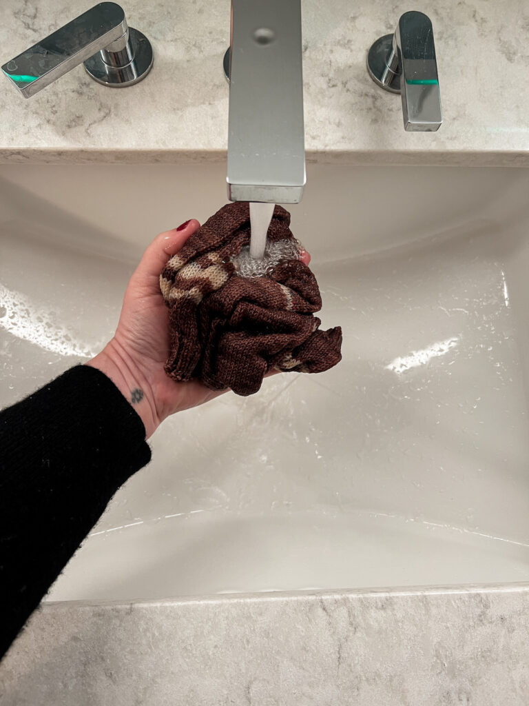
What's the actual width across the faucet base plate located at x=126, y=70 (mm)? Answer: 52 millimetres
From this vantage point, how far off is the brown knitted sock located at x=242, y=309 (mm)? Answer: 497 millimetres
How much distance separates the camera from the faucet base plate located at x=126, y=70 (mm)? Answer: 590 millimetres
